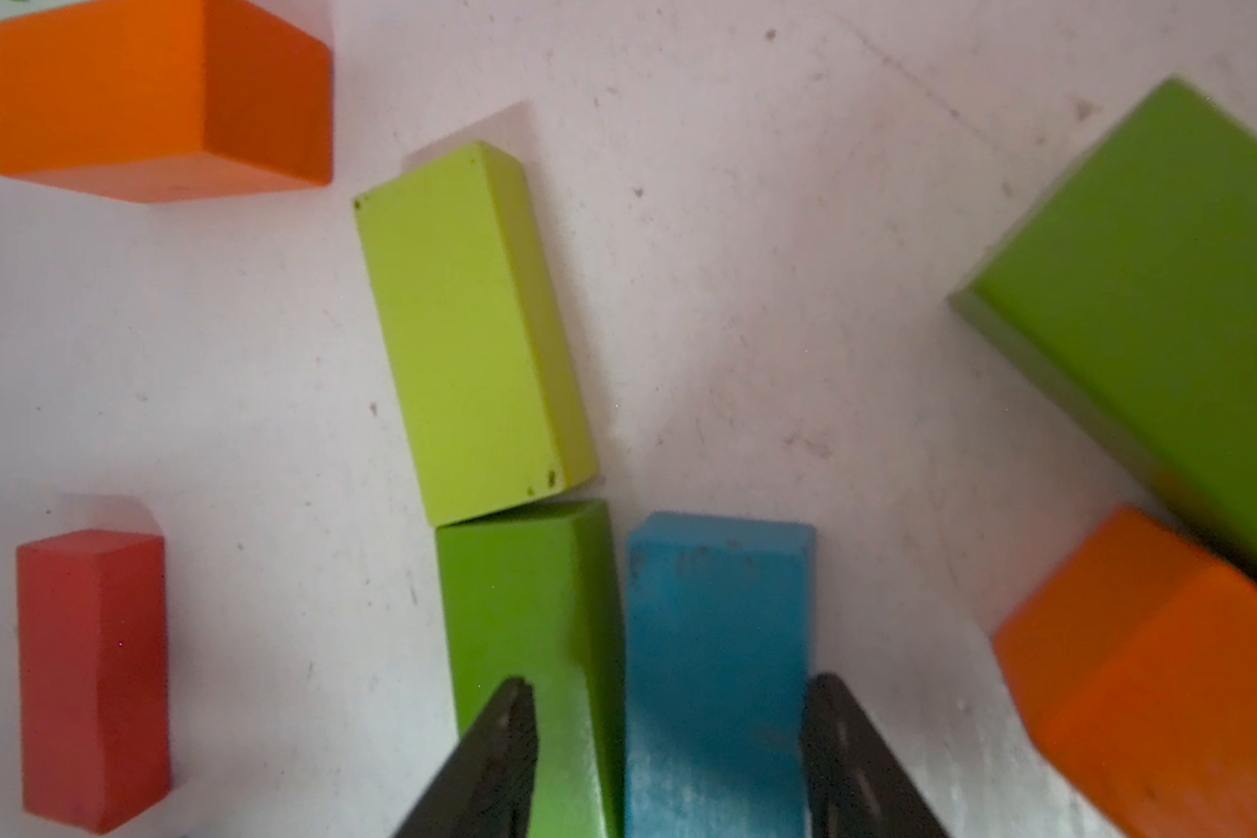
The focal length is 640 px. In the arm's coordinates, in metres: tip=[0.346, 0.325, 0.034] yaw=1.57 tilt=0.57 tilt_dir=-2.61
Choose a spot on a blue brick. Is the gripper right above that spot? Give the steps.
Blue brick: pixel (717, 669)
Going straight down, the gripper lands at: (697, 682)
Error right in the picture ≈ 0.003 m
Error up in the picture ≈ 0.002 m
Picture right, in the arm's axes = (cos(yaw), sin(yaw)) = (cos(1.57), sin(1.57)) = (0.001, 1.000)
Picture up, in the arm's axes = (-sin(yaw), cos(yaw)) = (-1.000, 0.001)
Move = error right × picture right + error up × picture up = 0.003 × (0.001, 1.000) + 0.002 × (-1.000, 0.001) = (-0.002, 0.003) m
New position = tip + move = (0.346, 0.325) + (-0.002, 0.003) = (0.344, 0.328) m
Length of the move = √((-0.002)² + 0.003²) = 0.004 m
Lined up (within 0.02 m)? 0.004 < 0.02, so yes
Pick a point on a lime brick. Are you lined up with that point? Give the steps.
Lime brick: pixel (474, 331)
Going straight down, the gripper lands at: (697, 682)
Error right in the picture ≈ -0.040 m
Error up in the picture ≈ 0.053 m
Picture right, in the arm's axes = (cos(yaw), sin(yaw)) = (cos(1.57), sin(1.57)) = (0.001, 1.000)
Picture up, in the arm's axes = (-sin(yaw), cos(yaw)) = (-1.000, 0.001)
Move = error right × picture right + error up × picture up = -0.040 × (0.001, 1.000) + 0.053 × (-1.000, 0.001) = (-0.053, -0.040) m
New position = tip + move = (0.346, 0.325) + (-0.053, -0.040) = (0.293, 0.285) m
Length of the move = √((-0.053)² + (-0.040)²) = 0.066 m
Lined up (within 0.02 m)? 0.066 ≥ 0.02, so no
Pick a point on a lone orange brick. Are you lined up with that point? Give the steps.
Lone orange brick: pixel (155, 84)
Going straight down, the gripper lands at: (697, 682)
Error right in the picture ≈ -0.096 m
Error up in the picture ≈ 0.095 m
Picture right, in the arm's axes = (cos(yaw), sin(yaw)) = (cos(1.57), sin(1.57)) = (0.001, 1.000)
Picture up, in the arm's axes = (-sin(yaw), cos(yaw)) = (-1.000, 0.001)
Move = error right × picture right + error up × picture up = -0.096 × (0.001, 1.000) + 0.095 × (-1.000, 0.001) = (-0.095, -0.096) m
New position = tip + move = (0.346, 0.325) + (-0.095, -0.096) = (0.251, 0.229) m
Length of the move = √((-0.095)² + (-0.096)²) = 0.135 m
Lined up (within 0.02 m)? 0.135 ≥ 0.02, so no
